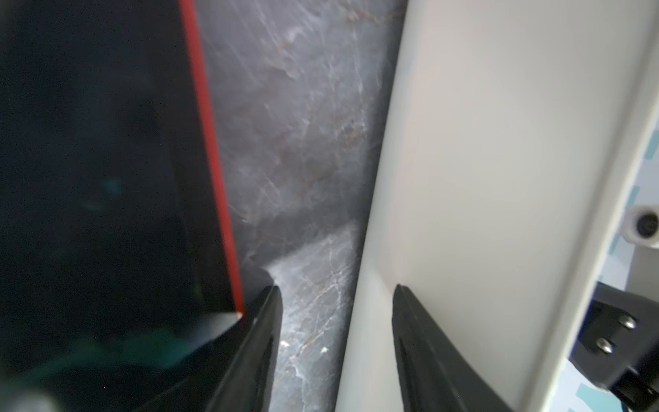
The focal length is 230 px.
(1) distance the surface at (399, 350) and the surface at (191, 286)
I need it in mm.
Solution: roughly 75 mm
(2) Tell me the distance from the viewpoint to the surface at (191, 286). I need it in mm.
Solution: roughly 72 mm
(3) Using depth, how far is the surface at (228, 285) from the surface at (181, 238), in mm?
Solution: roughly 22 mm
